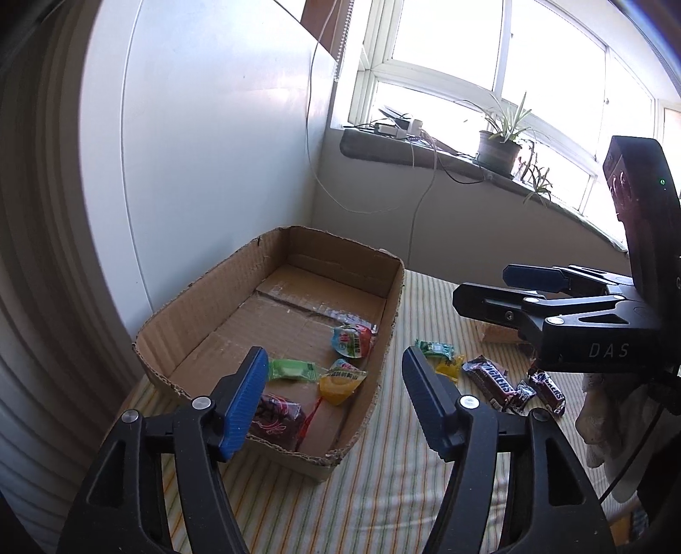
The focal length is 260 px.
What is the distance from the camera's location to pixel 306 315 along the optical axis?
290 millimetres

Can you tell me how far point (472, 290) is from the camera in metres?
0.126

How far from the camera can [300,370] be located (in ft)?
0.727

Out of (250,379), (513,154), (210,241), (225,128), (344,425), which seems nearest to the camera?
(250,379)

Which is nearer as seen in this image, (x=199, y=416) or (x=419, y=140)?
(x=199, y=416)

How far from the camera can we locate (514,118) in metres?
0.526

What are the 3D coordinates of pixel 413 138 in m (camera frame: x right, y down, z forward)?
(0.226, -0.417, 0.649)

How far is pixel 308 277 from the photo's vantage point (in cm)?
34.9

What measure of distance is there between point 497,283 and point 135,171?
90.0 centimetres

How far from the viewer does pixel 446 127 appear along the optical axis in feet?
3.725

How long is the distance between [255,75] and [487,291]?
0.335 m

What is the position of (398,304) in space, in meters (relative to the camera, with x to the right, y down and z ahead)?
(0.059, 0.019, 0.238)

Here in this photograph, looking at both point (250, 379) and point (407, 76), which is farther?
point (407, 76)

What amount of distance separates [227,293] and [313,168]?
1.563 feet

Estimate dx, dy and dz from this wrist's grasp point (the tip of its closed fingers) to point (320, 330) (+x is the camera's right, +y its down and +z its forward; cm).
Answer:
(-1.5, 1.4, 14.4)

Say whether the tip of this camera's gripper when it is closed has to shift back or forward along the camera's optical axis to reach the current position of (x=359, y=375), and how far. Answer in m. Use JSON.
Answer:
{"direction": "forward", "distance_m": 0.078}

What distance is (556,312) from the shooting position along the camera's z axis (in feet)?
0.263

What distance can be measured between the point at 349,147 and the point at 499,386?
0.643m

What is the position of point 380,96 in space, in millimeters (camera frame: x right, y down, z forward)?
(241, -990, 1123)

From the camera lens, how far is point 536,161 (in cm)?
48.7

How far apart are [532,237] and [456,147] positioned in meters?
0.800

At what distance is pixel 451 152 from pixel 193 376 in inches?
42.78

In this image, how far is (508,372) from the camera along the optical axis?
0.862 feet

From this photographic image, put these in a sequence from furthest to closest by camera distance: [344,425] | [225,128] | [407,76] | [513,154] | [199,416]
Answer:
[407,76], [513,154], [225,128], [344,425], [199,416]

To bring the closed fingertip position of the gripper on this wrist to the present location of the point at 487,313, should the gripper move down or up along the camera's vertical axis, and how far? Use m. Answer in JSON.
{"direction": "up", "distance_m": 0.020}

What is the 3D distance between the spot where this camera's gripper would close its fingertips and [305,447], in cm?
9.6

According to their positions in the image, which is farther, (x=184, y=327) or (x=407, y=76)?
(x=407, y=76)
